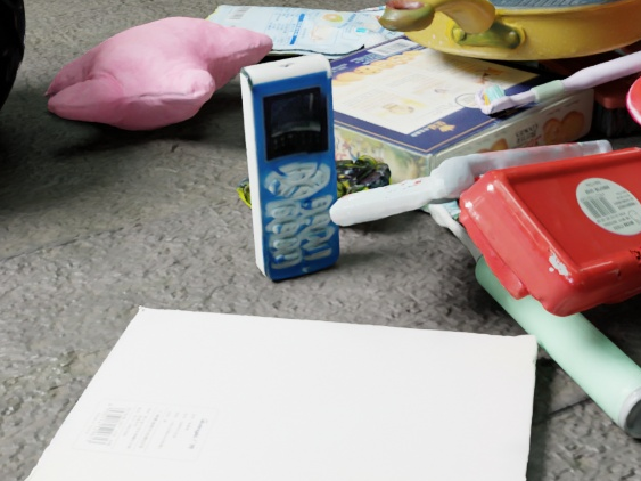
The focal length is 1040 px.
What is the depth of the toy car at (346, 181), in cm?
66.4
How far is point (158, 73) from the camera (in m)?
0.78
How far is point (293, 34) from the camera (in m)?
0.92
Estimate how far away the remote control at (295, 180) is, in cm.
58.1
